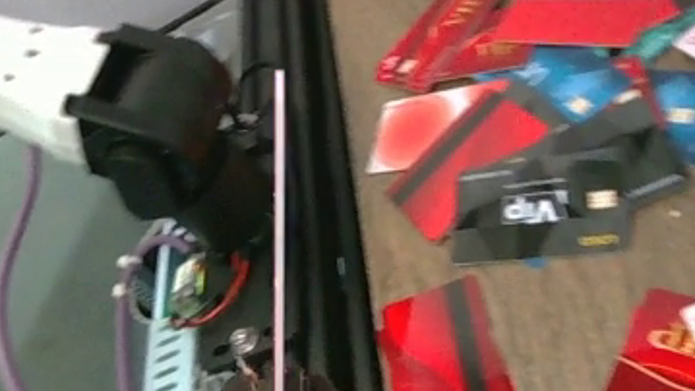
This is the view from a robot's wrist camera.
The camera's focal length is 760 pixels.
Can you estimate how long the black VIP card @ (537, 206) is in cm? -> 8.0
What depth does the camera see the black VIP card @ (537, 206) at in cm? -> 37.4
